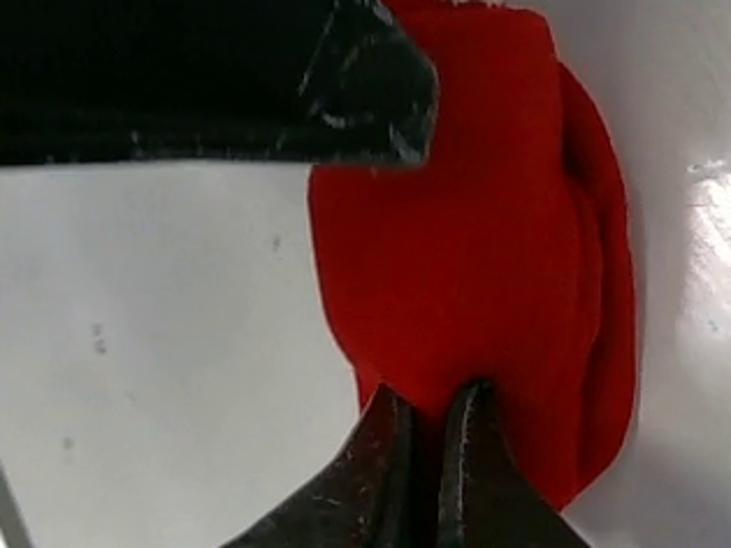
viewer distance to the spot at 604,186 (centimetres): 14.6
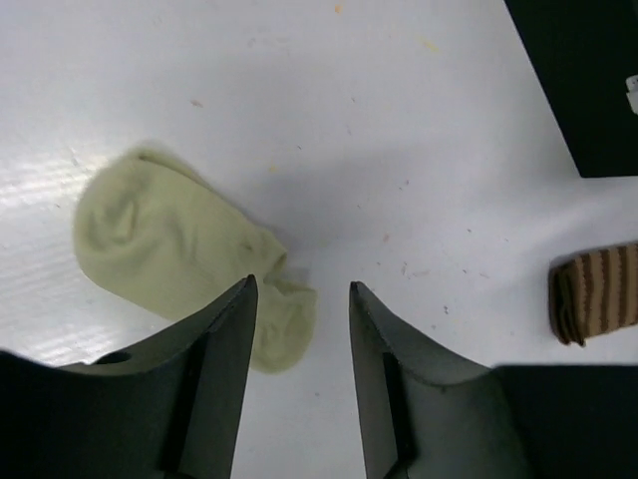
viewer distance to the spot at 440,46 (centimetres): 27.0
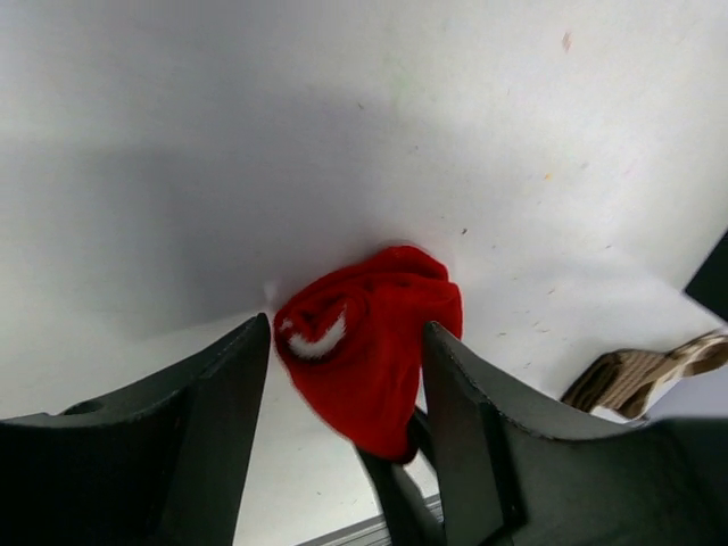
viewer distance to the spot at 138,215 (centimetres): 11.6
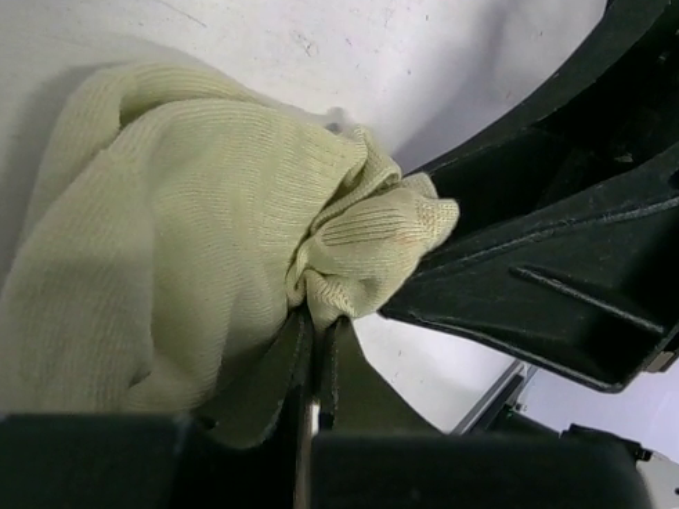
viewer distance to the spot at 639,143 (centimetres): 16.4
